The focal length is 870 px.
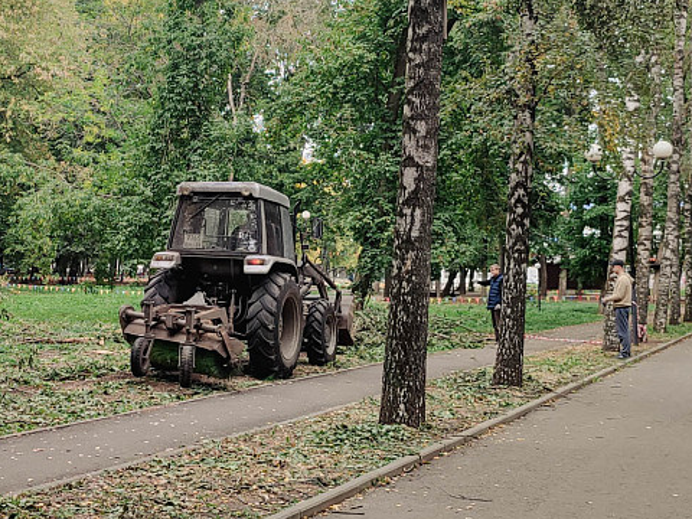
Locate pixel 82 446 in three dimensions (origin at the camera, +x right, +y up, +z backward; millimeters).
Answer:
(-2494, -1764, -8145)

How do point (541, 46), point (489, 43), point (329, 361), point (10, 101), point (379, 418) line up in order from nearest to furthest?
point (379, 418), point (541, 46), point (329, 361), point (489, 43), point (10, 101)

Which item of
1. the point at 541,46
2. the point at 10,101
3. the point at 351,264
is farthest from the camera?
the point at 351,264

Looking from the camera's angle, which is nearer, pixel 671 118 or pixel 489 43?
pixel 489 43

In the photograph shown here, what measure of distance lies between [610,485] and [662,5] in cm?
918

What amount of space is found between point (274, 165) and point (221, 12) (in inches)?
175

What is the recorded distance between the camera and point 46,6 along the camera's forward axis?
1389 inches

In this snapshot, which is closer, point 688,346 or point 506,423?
point 506,423

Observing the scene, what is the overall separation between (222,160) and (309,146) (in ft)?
10.6

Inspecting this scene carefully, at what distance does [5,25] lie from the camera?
110ft

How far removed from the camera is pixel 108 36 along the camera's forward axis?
143ft

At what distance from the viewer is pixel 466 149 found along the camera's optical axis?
68.3ft

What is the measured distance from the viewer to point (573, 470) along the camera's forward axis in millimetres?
8274

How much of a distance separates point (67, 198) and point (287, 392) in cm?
1736

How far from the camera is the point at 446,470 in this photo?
810 cm

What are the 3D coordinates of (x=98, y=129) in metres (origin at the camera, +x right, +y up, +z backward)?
(-9.40, 4.95, -32.04)

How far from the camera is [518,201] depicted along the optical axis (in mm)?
12985

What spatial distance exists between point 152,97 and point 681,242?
22.9 metres

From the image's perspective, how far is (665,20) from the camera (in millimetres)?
14323

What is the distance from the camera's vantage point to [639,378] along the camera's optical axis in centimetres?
1583

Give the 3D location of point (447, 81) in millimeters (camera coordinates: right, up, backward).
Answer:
(2305, 4108, -20116)

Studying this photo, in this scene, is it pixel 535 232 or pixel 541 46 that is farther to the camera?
pixel 535 232

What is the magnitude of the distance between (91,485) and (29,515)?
90cm
